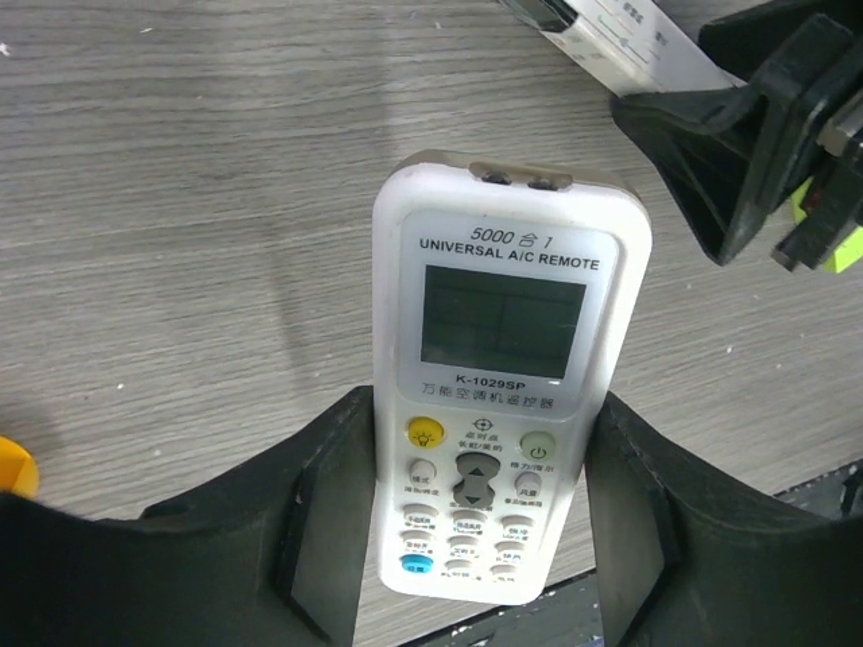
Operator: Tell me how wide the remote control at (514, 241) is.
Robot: 4.7 cm
